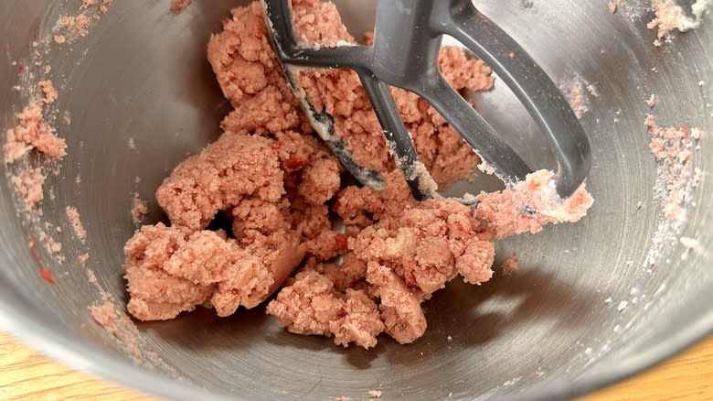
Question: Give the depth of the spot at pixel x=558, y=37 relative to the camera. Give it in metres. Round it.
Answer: 0.39 metres

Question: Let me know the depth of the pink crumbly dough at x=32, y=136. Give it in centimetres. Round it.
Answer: 33 centimetres

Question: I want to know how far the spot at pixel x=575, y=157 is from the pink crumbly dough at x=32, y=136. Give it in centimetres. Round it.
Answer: 18 centimetres

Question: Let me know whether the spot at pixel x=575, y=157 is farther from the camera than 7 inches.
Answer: yes

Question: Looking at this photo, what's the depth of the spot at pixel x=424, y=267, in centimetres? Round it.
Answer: 36 centimetres

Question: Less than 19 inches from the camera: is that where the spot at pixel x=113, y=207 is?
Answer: yes

